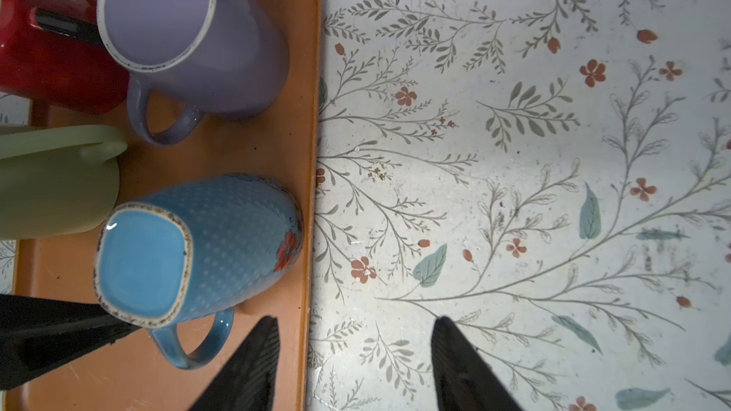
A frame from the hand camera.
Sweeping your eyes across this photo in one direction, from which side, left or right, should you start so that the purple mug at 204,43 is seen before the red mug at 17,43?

right

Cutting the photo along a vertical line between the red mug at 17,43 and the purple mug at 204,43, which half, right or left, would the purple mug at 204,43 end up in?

right

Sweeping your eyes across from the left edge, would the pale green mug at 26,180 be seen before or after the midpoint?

before

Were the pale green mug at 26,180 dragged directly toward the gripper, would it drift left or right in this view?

right

